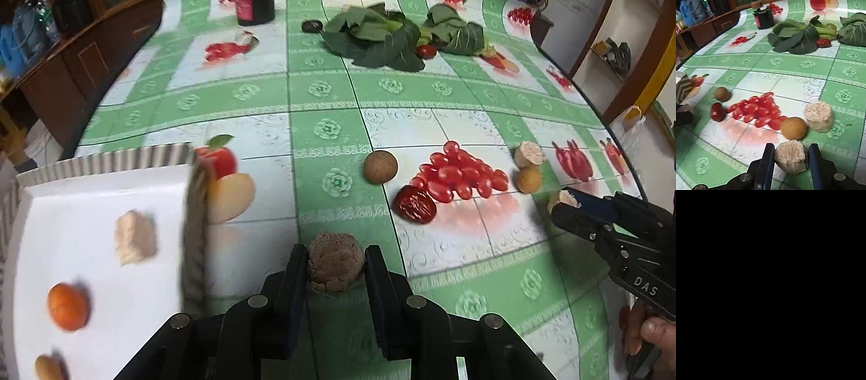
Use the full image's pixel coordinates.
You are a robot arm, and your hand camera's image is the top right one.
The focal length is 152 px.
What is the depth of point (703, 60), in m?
0.357
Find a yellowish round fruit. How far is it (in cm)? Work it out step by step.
Pixel: (794, 128)
Edge pixels: (780, 128), (808, 129)
Size in the image = √((808 − 780)² + (129 − 128)²) = 28 px
Actual size ≈ 2.7 cm
Depth = focal length × actual size ÷ size in the image = 152 × 2.7 ÷ 28 = 14.7 cm
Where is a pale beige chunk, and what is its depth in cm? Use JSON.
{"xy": [791, 156], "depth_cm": 11.0}
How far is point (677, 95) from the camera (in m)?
0.238
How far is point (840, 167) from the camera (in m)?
0.125
